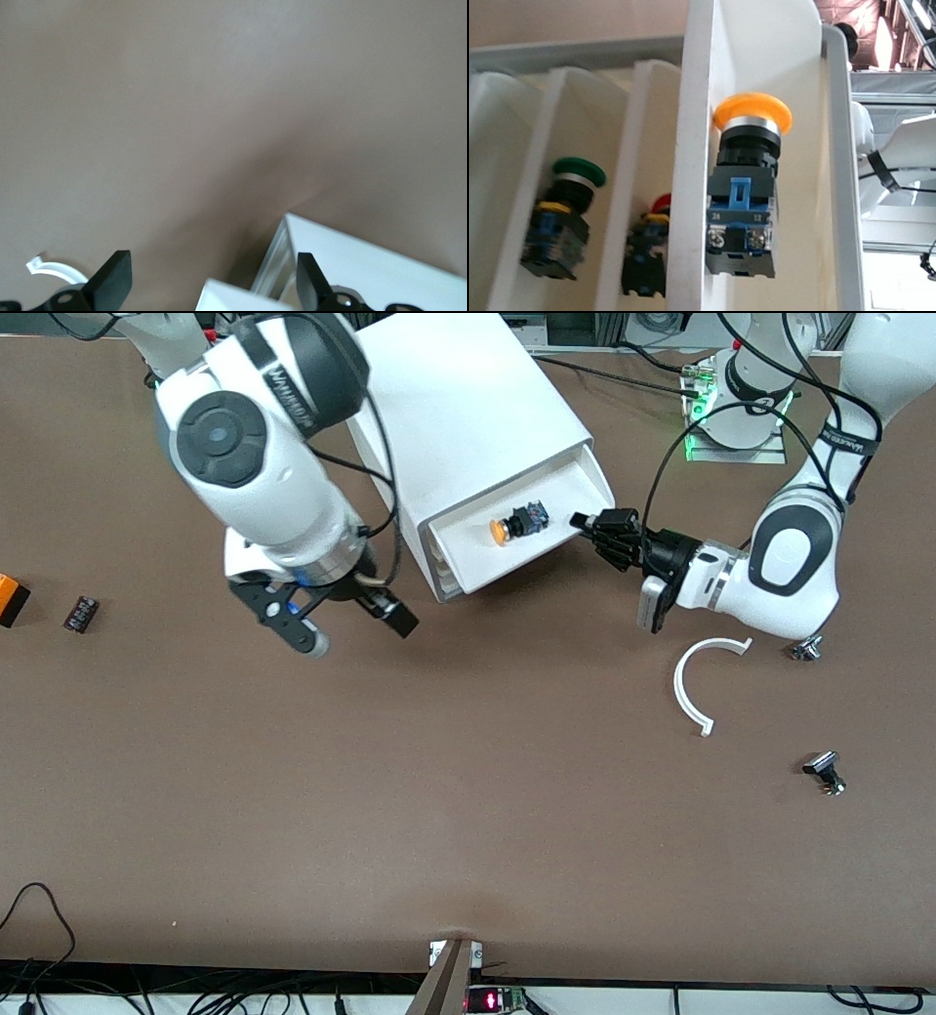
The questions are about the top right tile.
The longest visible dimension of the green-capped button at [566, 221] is 8.2 cm.
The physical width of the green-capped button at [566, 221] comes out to 3.6 cm.
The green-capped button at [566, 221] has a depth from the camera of 29.1 cm.
